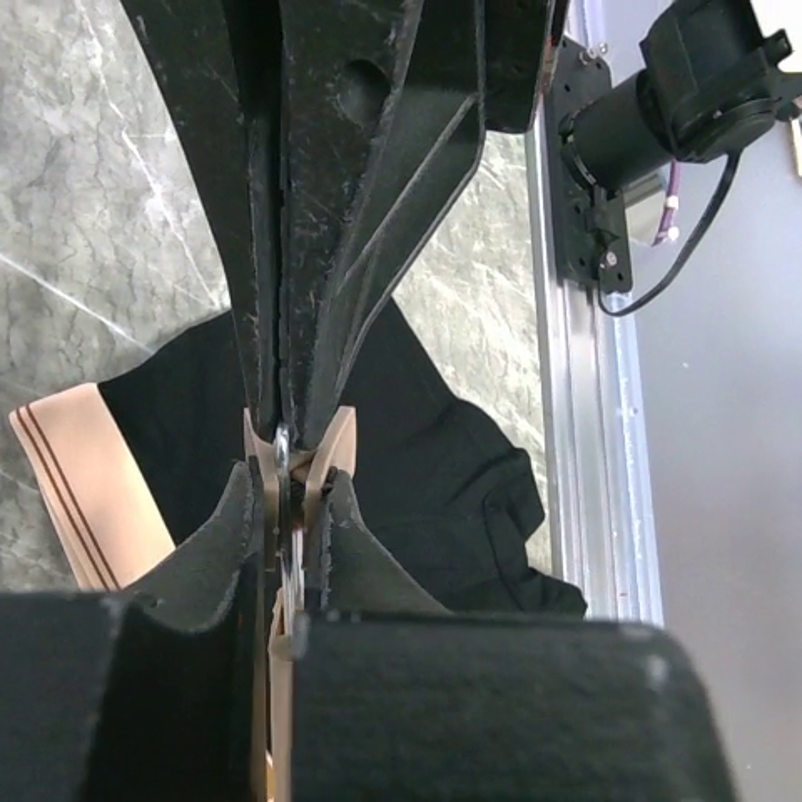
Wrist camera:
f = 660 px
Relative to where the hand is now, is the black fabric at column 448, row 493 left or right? right
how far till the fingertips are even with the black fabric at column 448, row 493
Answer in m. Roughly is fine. 0.10 m
